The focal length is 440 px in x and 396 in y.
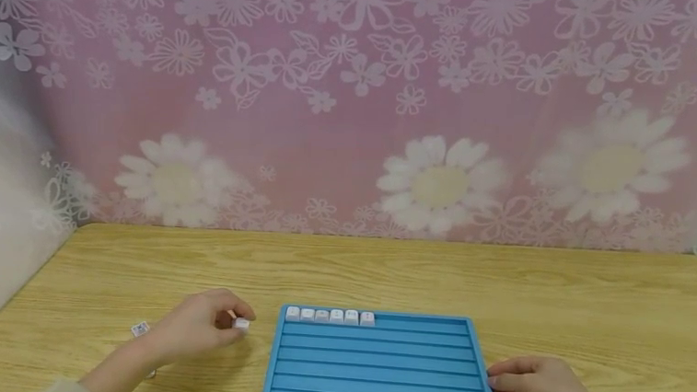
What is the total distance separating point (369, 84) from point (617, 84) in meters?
0.295

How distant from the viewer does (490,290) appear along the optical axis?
0.622 metres

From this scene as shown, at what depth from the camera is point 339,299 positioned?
0.588 metres

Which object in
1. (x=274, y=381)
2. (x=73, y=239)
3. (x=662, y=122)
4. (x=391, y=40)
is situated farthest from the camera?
(x=73, y=239)

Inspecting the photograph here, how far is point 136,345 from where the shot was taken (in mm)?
387

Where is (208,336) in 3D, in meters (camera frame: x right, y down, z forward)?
(-0.136, 0.151, 0.418)

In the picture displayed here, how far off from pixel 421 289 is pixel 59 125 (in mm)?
572

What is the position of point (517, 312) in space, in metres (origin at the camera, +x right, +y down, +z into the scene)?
(0.216, 0.167, 0.589)

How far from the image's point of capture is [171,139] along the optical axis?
24.14 inches

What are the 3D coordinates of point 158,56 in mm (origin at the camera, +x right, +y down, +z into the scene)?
(-233, -190, 526)

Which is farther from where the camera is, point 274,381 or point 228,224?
point 228,224

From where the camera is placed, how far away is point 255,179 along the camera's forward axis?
0.649 m

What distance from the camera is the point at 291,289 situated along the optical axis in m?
0.600

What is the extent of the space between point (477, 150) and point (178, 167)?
0.428m

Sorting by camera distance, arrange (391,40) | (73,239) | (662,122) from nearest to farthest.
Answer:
1. (391,40)
2. (662,122)
3. (73,239)

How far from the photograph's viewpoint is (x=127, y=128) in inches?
23.63

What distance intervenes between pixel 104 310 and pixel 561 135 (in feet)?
2.136

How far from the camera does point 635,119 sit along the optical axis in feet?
1.945

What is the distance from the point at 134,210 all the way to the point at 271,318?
32.4 cm

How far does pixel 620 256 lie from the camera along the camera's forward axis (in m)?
0.706

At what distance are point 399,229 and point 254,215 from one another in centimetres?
23.1

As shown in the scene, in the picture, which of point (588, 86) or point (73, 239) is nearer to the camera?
point (588, 86)

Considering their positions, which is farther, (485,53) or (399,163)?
(399,163)
